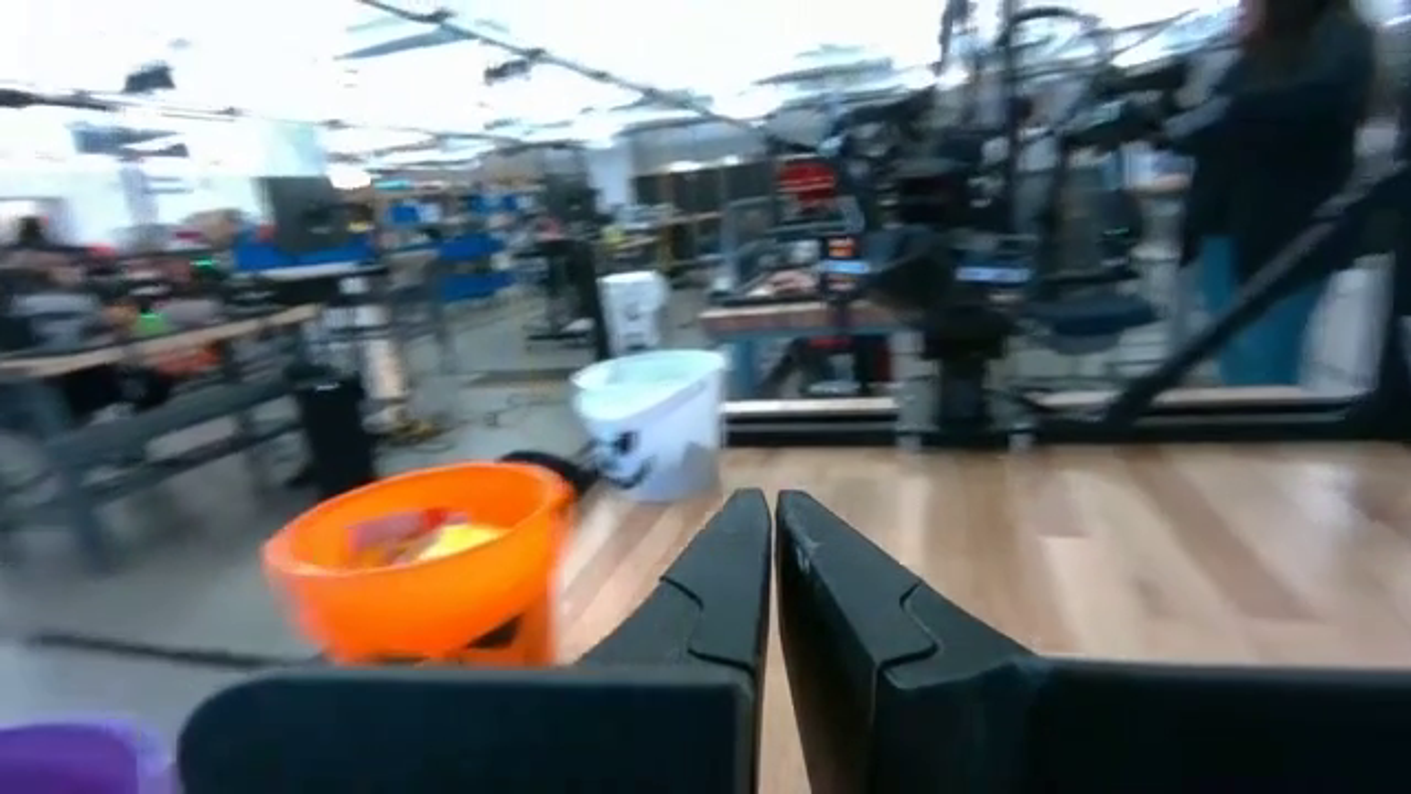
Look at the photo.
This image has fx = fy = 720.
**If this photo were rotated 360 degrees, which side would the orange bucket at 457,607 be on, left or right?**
Left

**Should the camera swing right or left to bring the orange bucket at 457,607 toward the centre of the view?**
Left

